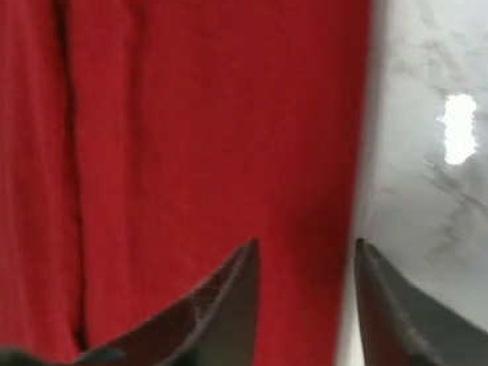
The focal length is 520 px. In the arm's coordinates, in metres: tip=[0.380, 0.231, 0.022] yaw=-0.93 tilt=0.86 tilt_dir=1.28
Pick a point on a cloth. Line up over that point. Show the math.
Cloth: pixel (154, 25)
Spot straight below the gripper: (326, 248)
Offset right in the image ≈ -0.068 m
Offset up in the image ≈ 0.068 m
Image right, in the arm's axes = (cos(yaw), sin(yaw)) = (cos(-0.93), sin(-0.93)) = (0.598, -0.802)
Image up, in the arm's axes = (-sin(yaw), cos(yaw)) = (0.802, 0.598)
Move = offset right * image right + offset up * image up = -0.068 * (0.598, -0.802) + 0.068 * (0.802, 0.598) = (0.014, 0.095) m
Target = tip + move = (0.380, 0.231) + (0.014, 0.095) = (0.394, 0.326) m
Distance to move = sqrt(0.014^2 + 0.095^2) = 0.096 m
Lined up already (within 0.02 m)? 0.096 >= 0.02, so no
